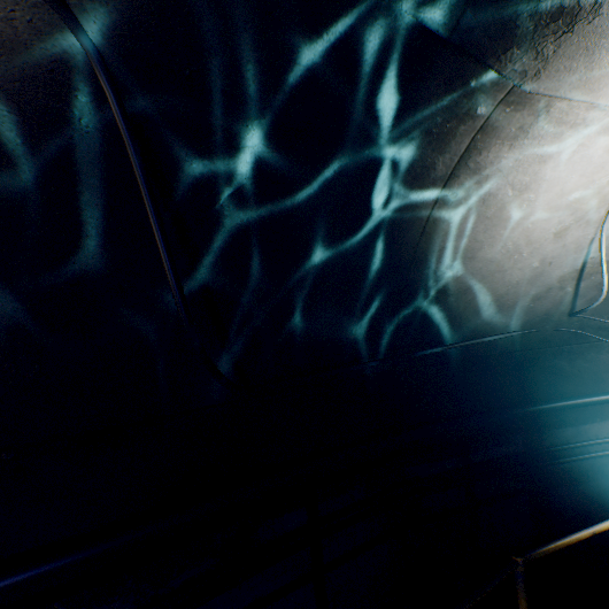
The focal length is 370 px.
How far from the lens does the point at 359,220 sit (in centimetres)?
243

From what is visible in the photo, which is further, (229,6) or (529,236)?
(529,236)

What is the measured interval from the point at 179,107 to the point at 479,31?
47.5 inches

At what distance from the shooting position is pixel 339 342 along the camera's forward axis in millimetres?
2941

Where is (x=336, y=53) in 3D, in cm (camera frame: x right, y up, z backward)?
(13, 102, -153)

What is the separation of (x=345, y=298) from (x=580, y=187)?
207 centimetres

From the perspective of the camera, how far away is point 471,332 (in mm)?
3505

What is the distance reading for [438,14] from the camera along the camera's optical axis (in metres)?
1.33

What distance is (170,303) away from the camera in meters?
2.11

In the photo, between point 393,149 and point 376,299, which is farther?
point 376,299

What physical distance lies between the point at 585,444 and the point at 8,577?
16.1ft

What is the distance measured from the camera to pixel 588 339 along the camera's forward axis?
382 centimetres

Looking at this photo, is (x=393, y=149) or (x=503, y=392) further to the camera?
(x=503, y=392)

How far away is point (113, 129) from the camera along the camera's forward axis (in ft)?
4.90

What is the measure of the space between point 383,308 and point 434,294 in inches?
20.9

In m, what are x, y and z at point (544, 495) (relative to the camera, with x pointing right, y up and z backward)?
(2.60, -2.07, -3.76)

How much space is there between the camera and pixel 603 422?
12.7ft

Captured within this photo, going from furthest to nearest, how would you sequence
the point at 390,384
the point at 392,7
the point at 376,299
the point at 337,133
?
the point at 390,384, the point at 376,299, the point at 337,133, the point at 392,7

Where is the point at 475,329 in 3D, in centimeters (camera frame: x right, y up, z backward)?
(168, -25, -351)

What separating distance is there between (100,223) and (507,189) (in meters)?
2.63

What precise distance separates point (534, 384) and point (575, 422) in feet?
2.19

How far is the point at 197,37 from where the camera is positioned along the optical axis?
4.43ft

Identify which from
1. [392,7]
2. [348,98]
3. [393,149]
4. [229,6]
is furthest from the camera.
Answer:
[393,149]
